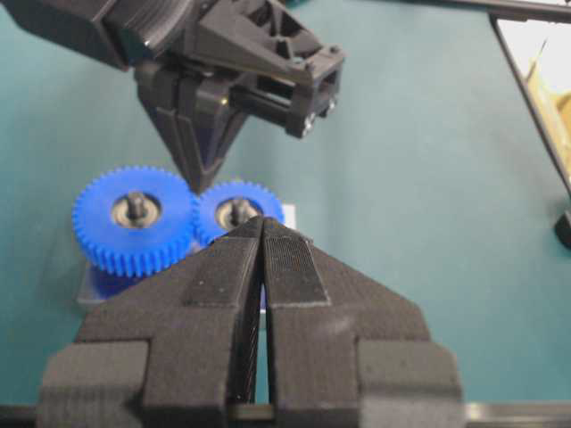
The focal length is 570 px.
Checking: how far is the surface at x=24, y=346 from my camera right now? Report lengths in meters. Around 0.328 meters.
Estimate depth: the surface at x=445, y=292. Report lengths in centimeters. Around 38.3 centimeters.
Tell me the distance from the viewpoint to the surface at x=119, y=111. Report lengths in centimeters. Around 46.6 centimeters.
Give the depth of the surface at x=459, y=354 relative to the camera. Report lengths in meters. Around 0.354 meters.
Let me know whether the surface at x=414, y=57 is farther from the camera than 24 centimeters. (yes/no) Yes.
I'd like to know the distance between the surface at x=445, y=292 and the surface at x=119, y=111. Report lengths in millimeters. Around 290 millimeters.
